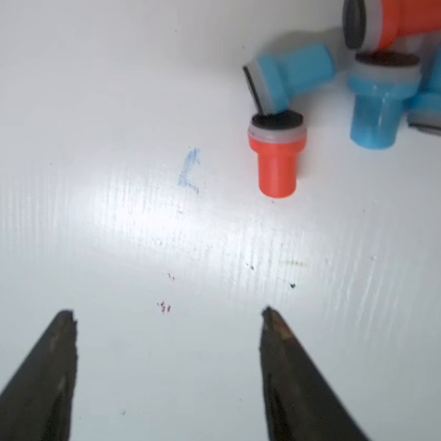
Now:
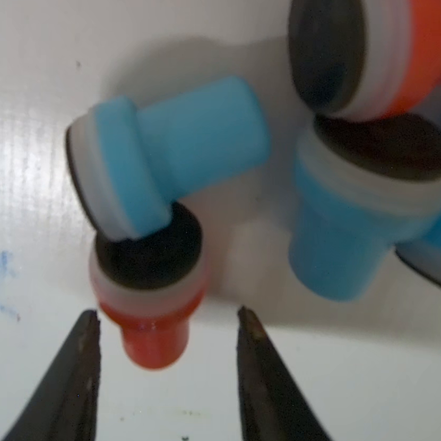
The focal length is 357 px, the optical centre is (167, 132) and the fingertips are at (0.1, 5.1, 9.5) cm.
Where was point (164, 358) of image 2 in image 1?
[282, 188]
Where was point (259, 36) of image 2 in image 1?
[328, 27]
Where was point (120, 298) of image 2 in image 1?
[262, 135]
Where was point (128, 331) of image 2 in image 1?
[266, 159]
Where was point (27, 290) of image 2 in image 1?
[205, 173]
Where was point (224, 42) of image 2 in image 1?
[312, 31]
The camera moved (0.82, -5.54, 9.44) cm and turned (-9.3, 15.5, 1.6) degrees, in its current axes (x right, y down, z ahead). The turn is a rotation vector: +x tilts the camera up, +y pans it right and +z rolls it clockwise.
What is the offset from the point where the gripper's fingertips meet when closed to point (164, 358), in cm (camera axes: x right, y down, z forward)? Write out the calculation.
In image 1: (282, 188)
Lens distortion: small
Corrected for the turn = (282, 188) rotated by (9.3, -15.5, -1.6) degrees = (181, 126)
Shift in y = 126 − 358 = -232 px
Pixels from centre = 126 − 132 = -6 px
Depth = (focal length × move down − pixels from centre × move ahead) / shift = (357 × (-5.54) − (-6) × 9.44) / (-232) = (-1977.78 − (-56.64)) / (-232) = -1921.14 / (-232) = 8.3 cm
Right of the camera ≈ -0.1 cm
Down from the camera ≈ 4.9 cm
From the fingertips = (right, down, depth) − fingertips = (-0.1, 4.9, 8.3) − (0.1, 5.1, 9.5) = (-0.2, -0.2, -1.2) cm
Between the fingers? yes
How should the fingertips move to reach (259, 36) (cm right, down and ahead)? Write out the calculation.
In image 1: (328, 27)
Lens distortion: small, but non-square pixels can throw off triangulation
Depth by eye ≈ 7.7 cm
Right of the camera ≈ 2.0 cm
Down from the camera ≈ -1.9 cm
From the fingertips = (right, down, depth) − fingertips = (2.0, -1.9, 7.7) − (0.1, 5.1, 9.5) = (1.9, -7.0, -1.8) cm
Between the fingers? no
